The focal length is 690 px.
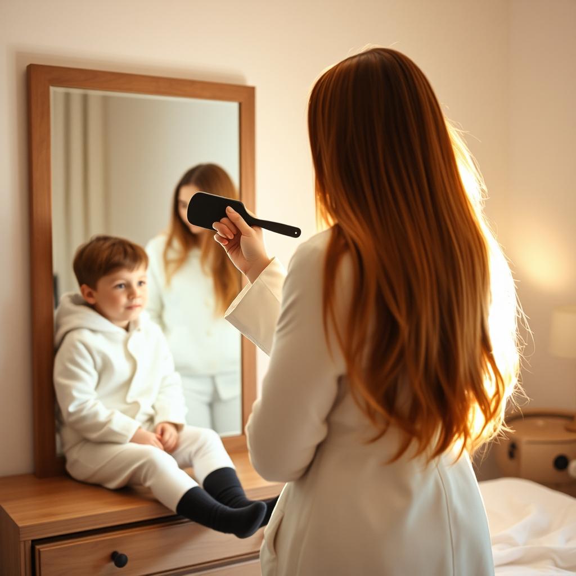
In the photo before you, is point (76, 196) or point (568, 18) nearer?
point (76, 196)

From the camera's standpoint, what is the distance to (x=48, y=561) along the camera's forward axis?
1666 millimetres

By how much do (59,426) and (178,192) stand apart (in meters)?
0.80

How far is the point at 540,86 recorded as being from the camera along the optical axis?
2734 mm

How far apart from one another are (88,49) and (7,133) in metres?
0.36

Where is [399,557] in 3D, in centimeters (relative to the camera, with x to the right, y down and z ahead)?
(15, 37, 95)

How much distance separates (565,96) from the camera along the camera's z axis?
265cm

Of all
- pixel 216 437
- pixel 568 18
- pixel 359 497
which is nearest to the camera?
pixel 359 497

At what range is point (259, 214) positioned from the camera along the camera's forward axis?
92.8 inches

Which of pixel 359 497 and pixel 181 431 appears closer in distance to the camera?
pixel 359 497

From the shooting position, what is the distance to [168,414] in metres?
2.09

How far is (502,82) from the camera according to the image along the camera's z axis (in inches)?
111

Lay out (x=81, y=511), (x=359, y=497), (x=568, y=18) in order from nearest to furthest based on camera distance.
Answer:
(x=359, y=497)
(x=81, y=511)
(x=568, y=18)

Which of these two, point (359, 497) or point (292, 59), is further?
point (292, 59)

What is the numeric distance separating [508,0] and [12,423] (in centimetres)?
246

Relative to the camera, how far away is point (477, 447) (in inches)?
42.9

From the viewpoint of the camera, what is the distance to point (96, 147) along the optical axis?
81.6 inches

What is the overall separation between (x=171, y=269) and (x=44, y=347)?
17.9 inches

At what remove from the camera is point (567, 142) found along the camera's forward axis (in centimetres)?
266

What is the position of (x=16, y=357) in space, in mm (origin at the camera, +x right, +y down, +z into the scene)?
(-799, 205, 2027)

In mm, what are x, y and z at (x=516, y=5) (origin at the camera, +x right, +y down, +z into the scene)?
(926, -1147, 2795)

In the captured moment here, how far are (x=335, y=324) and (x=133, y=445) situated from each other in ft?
3.95

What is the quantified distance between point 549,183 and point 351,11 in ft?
3.39
